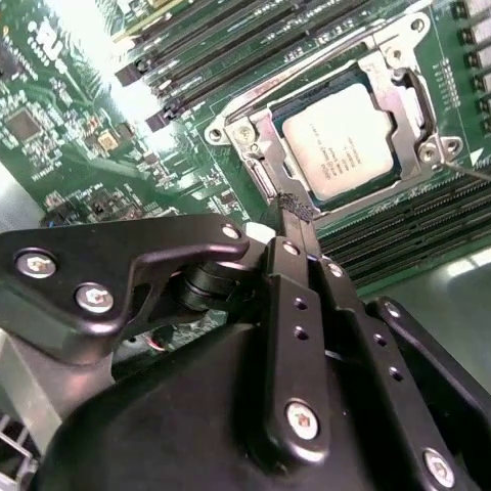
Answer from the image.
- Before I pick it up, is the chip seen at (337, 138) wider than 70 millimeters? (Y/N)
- N
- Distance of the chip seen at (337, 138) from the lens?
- From the lens, the chip seen at (337, 138) is about 0.176 meters away.
